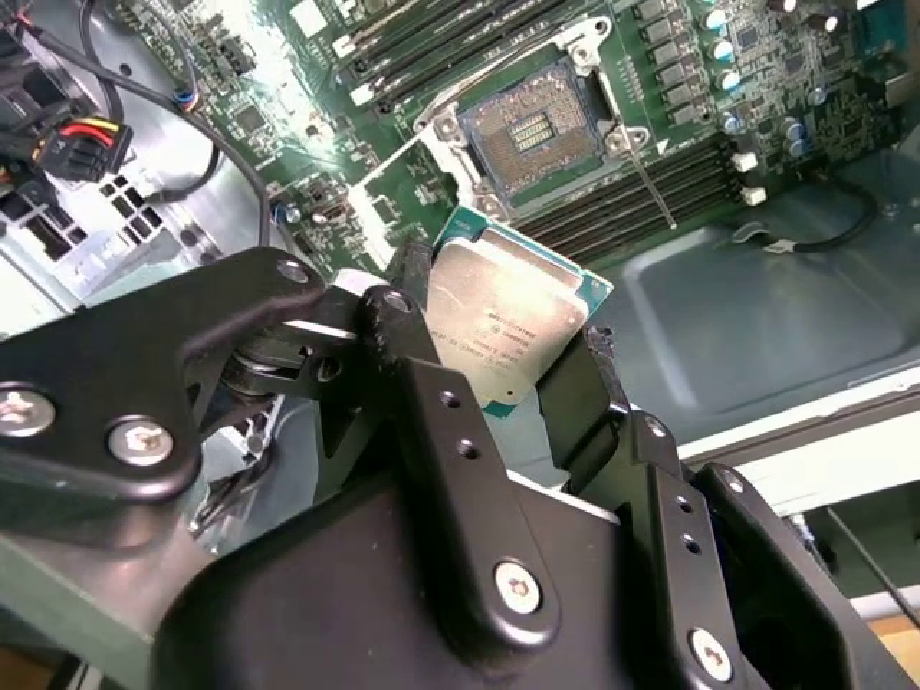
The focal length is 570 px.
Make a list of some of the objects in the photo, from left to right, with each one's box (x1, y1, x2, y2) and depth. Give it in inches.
1. black cable connector: [32, 121, 132, 183]; 8.3 in
2. green computer motherboard: [116, 0, 906, 273]; 11.1 in

